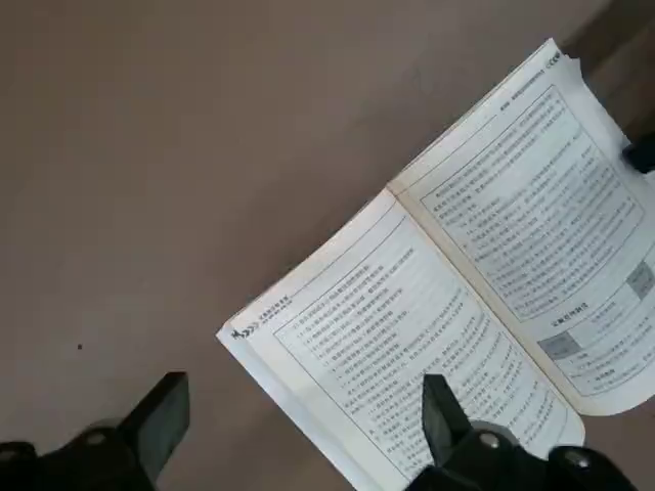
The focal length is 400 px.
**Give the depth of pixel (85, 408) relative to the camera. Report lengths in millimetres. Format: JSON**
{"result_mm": 281}

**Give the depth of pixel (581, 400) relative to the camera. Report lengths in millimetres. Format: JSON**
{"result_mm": 294}

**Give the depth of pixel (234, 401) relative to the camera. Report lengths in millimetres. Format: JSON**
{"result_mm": 291}

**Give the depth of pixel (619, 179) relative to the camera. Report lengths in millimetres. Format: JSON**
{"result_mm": 295}

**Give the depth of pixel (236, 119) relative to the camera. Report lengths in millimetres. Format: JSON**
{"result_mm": 277}

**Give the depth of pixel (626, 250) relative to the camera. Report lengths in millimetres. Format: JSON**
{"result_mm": 280}

